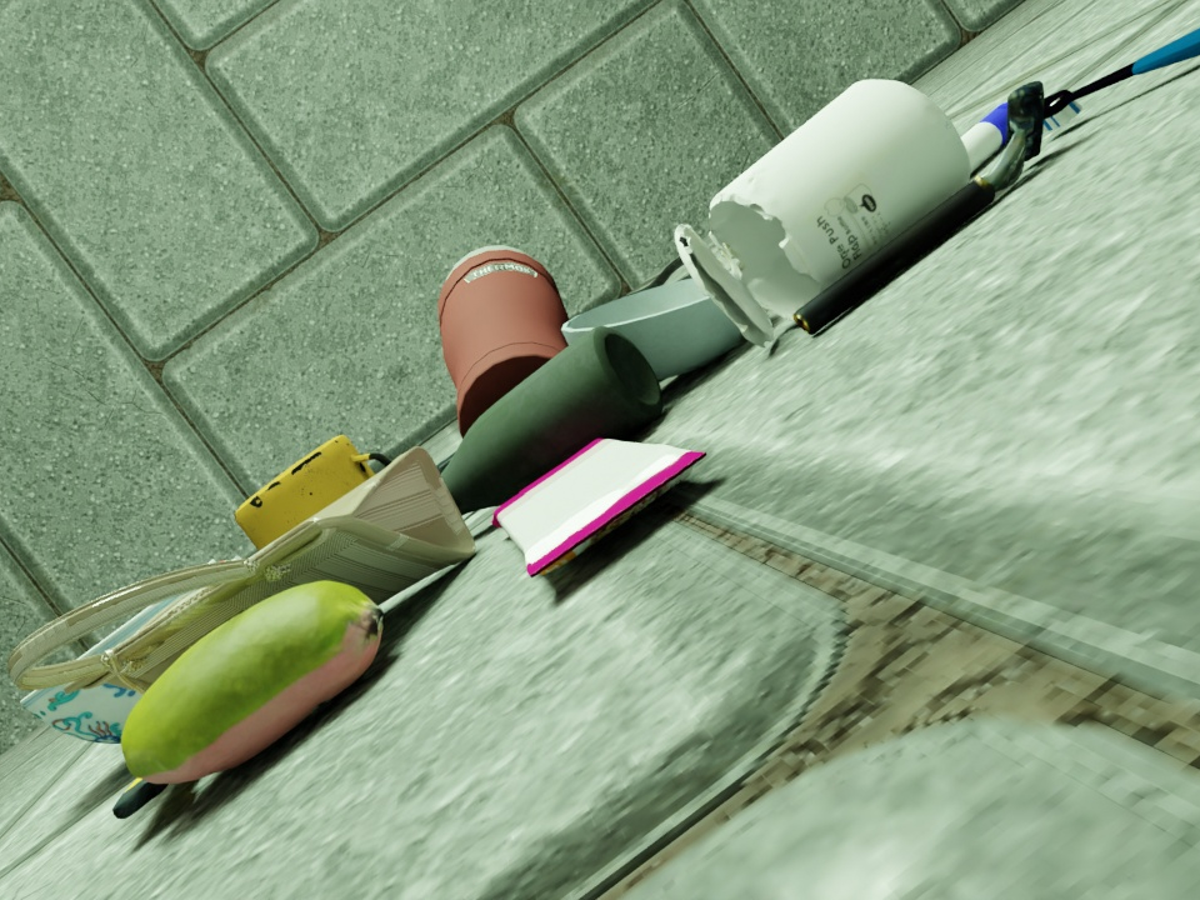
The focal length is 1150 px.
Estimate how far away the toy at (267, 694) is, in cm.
46.3
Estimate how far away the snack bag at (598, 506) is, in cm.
45.9
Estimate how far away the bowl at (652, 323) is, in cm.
63.3
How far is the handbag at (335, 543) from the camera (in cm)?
52.3
